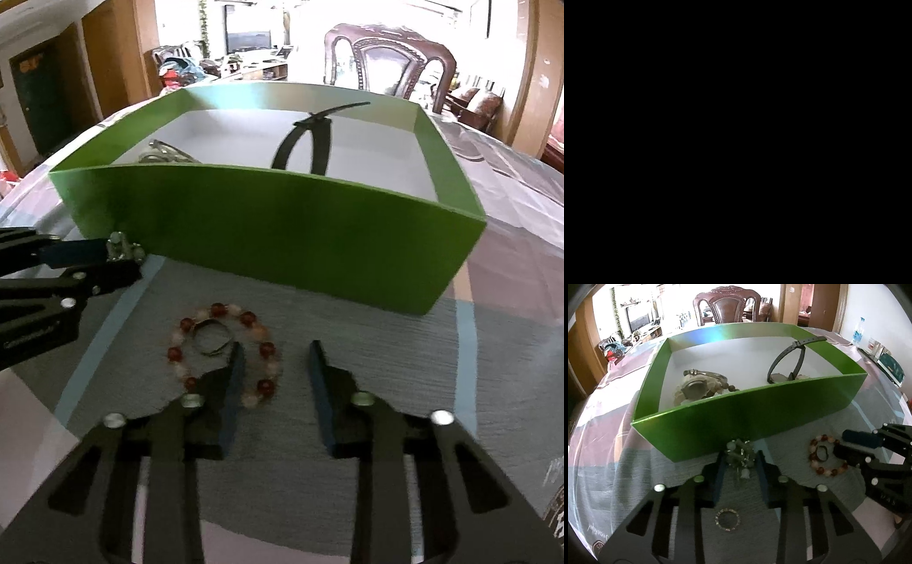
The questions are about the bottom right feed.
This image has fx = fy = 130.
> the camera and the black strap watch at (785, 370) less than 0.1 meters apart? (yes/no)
no
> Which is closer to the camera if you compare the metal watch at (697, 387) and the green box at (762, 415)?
the green box
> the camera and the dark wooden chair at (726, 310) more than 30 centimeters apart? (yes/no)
yes
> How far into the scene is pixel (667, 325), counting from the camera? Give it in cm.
approx. 305.5 centimeters
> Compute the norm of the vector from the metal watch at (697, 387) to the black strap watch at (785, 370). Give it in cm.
approx. 16.1 centimeters
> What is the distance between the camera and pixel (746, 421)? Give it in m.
approx. 0.103 meters
